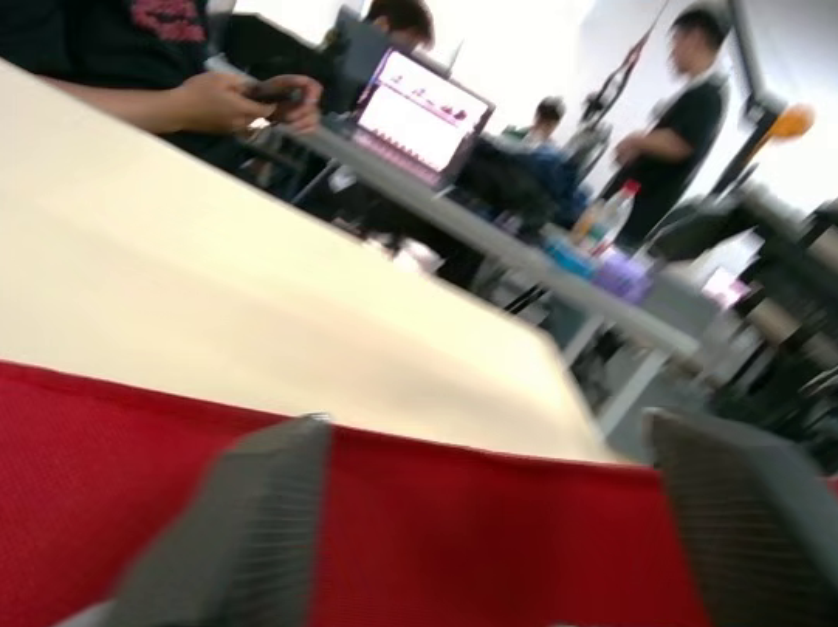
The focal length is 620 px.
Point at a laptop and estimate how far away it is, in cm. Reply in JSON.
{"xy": [419, 119], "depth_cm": 127.7}
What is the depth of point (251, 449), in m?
0.083
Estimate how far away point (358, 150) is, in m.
1.097
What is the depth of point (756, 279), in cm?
26.0
